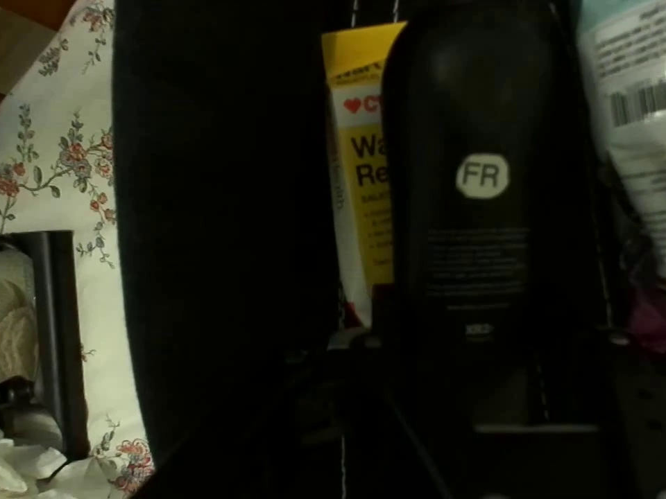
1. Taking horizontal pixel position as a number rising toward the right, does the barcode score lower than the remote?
no
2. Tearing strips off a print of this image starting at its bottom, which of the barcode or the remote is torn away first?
the remote
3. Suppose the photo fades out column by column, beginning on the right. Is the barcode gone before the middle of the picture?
yes
